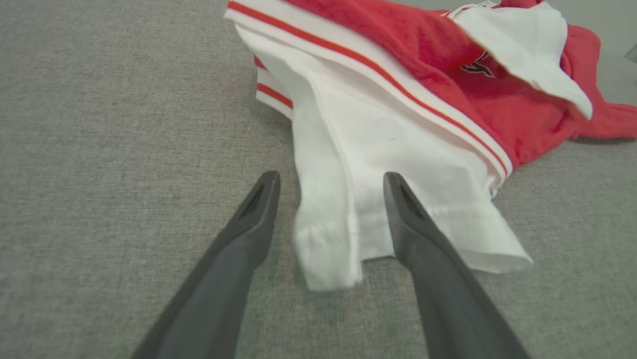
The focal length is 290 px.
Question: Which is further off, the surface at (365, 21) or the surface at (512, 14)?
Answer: The surface at (512, 14) lies farther out.

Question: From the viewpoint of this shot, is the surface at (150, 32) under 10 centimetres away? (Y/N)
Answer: N

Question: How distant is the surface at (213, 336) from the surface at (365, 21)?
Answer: Around 12.8 centimetres.

